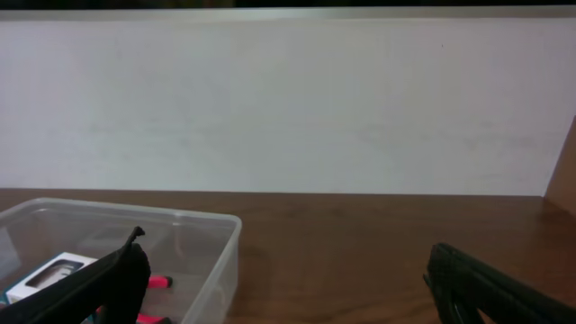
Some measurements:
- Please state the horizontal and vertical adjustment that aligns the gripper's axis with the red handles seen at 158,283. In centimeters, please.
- 16.9 cm left; 23.5 cm down
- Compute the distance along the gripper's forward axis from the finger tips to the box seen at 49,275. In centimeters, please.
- 21.2 cm
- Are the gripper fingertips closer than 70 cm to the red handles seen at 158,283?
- yes
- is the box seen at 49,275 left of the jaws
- yes
